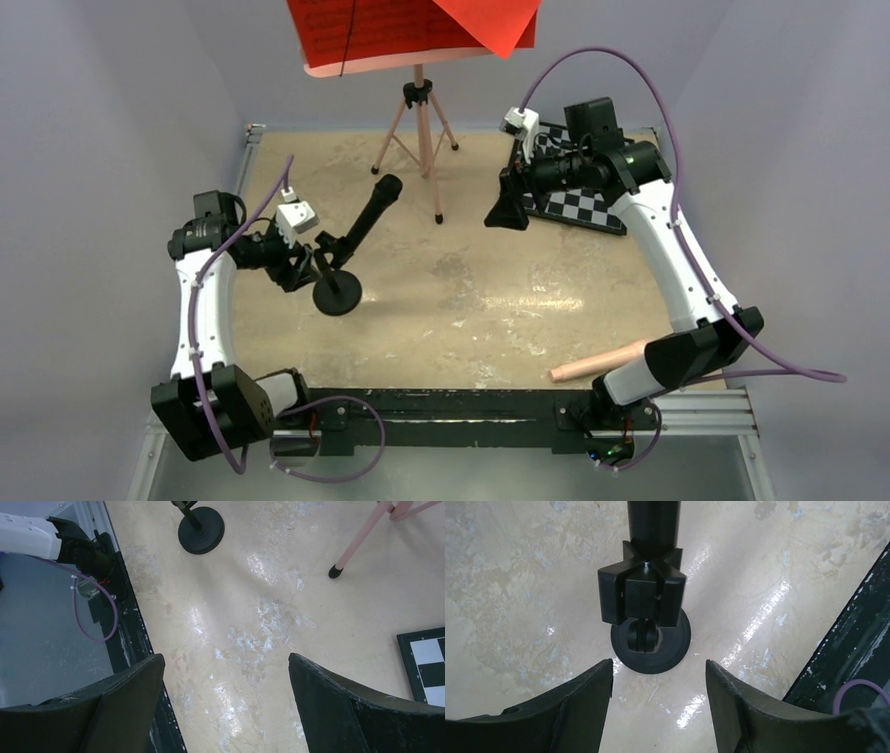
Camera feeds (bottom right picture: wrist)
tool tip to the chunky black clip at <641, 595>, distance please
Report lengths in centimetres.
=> Approximately 6.0 cm.
